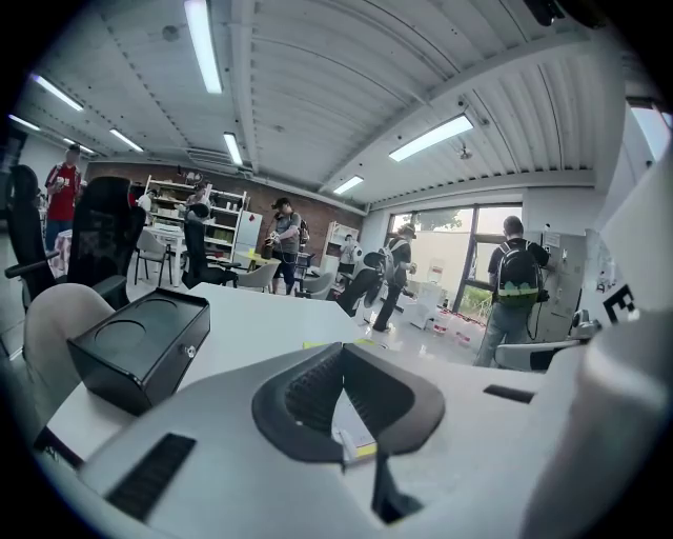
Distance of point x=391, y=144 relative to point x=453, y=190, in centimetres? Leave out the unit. 151.3
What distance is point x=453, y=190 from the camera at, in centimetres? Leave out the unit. 248.8
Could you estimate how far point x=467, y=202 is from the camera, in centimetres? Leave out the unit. 248.1
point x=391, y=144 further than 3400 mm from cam no
